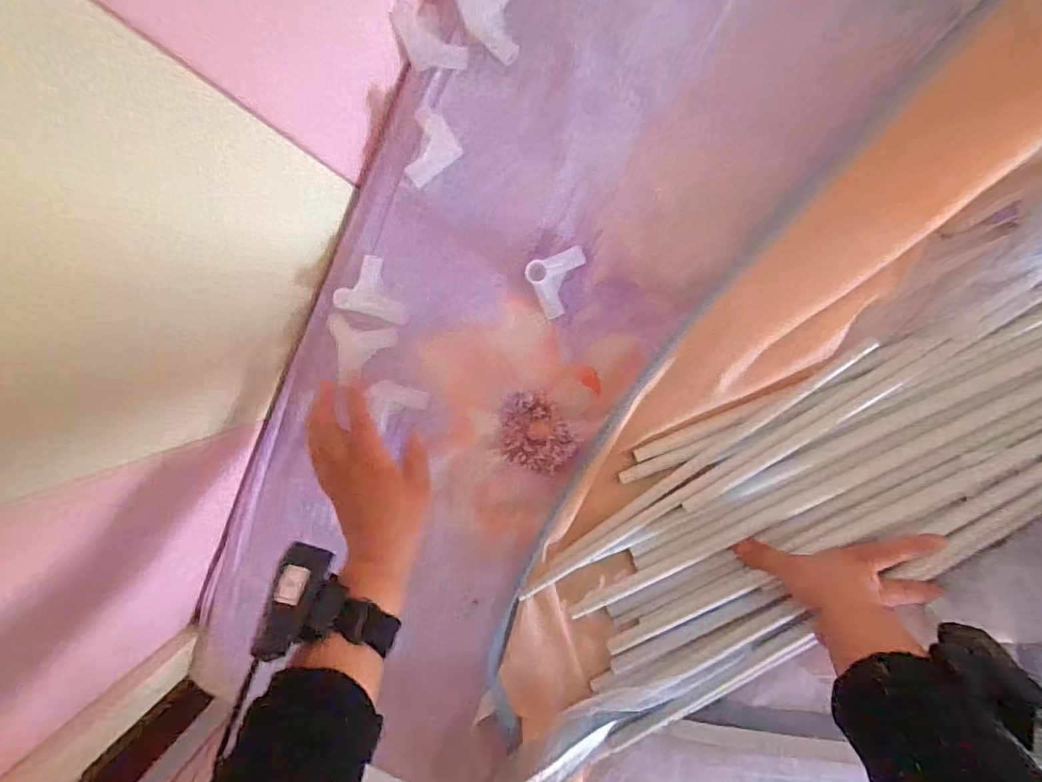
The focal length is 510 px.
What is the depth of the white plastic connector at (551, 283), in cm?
43.7
